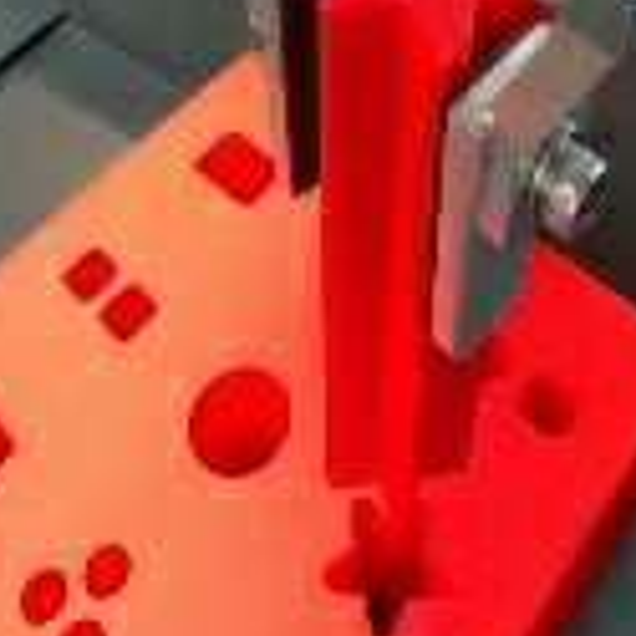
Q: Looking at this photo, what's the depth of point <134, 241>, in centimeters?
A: ~32.6 cm
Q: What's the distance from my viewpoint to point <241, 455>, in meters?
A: ~0.301 m
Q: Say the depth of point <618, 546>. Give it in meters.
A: ~0.287 m
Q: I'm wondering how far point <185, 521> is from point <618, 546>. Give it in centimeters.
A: ~15.8 cm
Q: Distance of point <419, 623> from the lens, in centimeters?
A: ~23.0 cm
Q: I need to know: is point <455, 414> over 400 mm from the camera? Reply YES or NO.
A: NO
